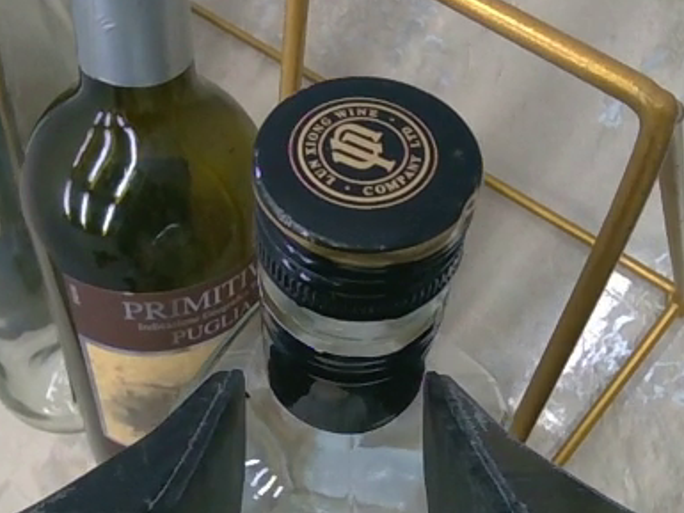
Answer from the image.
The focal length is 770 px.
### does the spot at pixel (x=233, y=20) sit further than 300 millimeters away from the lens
Yes

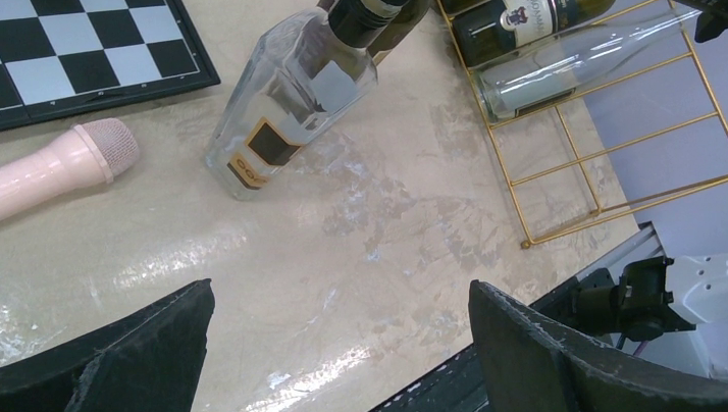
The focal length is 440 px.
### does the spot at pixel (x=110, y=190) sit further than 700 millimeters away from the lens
No

